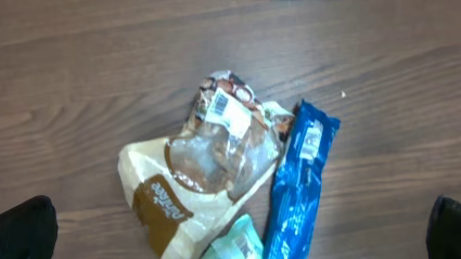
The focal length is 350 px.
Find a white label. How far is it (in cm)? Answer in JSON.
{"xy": [229, 114], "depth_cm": 39.2}
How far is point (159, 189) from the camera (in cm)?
37.0
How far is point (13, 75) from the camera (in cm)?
42.8
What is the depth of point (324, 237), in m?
0.42
